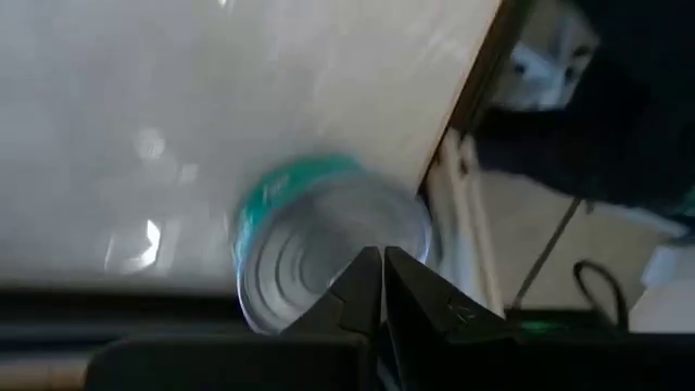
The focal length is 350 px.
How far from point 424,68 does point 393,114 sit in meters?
0.025

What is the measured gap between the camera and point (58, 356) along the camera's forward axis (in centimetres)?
13.4

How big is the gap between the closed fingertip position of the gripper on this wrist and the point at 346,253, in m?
0.041

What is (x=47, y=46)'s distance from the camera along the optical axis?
0.108m

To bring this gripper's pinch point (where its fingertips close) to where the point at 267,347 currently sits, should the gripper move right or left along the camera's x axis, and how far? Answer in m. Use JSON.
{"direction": "left", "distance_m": 0.018}

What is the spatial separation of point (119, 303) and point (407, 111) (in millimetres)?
154

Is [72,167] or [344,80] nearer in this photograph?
[72,167]

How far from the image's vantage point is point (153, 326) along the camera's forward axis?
0.148 m

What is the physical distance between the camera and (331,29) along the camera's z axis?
5.53 inches

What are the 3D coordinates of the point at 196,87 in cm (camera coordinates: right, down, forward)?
(-5.7, -4.1, 12.9)

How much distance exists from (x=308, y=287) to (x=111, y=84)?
0.336 ft

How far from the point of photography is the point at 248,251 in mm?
132

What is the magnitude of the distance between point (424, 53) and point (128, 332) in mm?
175

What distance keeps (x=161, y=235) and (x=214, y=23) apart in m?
0.087

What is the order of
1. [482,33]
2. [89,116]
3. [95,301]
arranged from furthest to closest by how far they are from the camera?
[482,33] → [95,301] → [89,116]

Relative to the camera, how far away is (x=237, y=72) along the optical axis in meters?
0.133

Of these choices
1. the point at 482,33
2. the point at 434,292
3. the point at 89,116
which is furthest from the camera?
the point at 482,33

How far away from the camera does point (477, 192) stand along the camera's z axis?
0.587ft

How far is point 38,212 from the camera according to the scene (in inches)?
4.93

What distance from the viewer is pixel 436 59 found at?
165mm

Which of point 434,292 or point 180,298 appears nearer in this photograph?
point 434,292

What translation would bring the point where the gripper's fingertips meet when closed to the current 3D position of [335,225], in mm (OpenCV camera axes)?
(-17, -8, 36)

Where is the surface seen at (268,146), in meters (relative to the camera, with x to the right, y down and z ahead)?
(-0.035, -0.023, 0.150)

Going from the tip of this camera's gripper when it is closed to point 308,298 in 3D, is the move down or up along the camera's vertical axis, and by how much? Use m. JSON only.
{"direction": "down", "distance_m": 0.022}

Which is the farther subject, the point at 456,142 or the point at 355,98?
the point at 456,142

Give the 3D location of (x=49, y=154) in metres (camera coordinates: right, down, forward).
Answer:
(-0.104, -0.015, 0.120)
